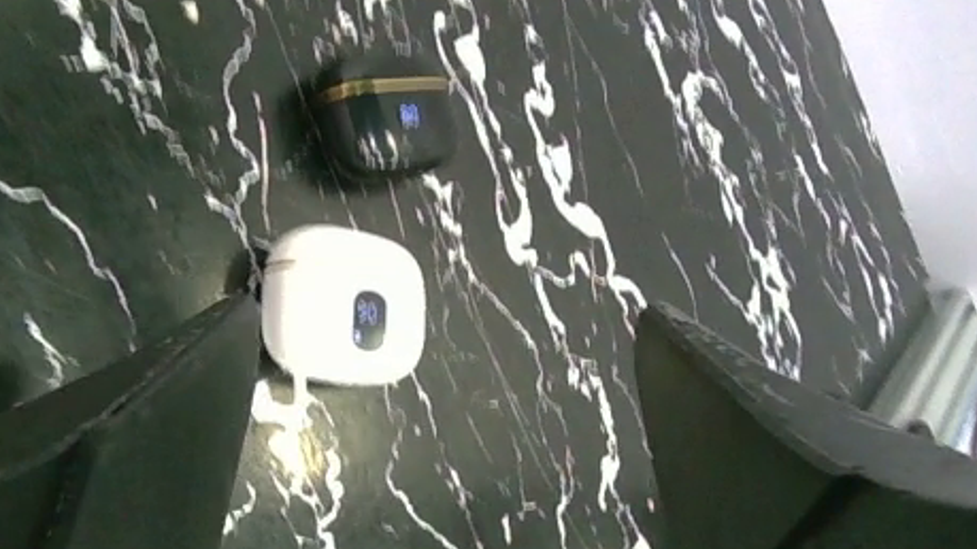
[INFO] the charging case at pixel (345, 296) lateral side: left
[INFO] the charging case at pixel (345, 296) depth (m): 0.24
